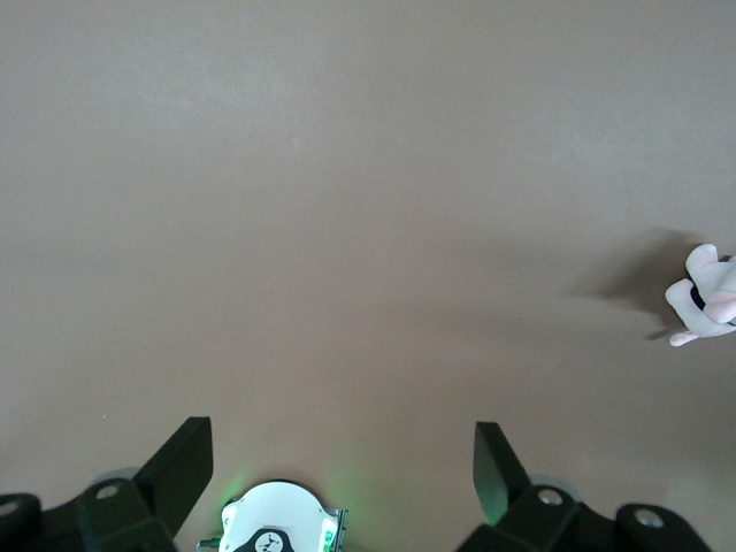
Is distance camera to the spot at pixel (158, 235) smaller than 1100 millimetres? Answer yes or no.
yes

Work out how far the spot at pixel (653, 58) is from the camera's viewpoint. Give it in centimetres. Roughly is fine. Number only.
55

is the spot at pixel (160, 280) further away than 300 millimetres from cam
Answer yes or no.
yes

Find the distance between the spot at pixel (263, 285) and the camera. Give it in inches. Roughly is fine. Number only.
24

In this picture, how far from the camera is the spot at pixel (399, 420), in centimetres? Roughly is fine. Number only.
67

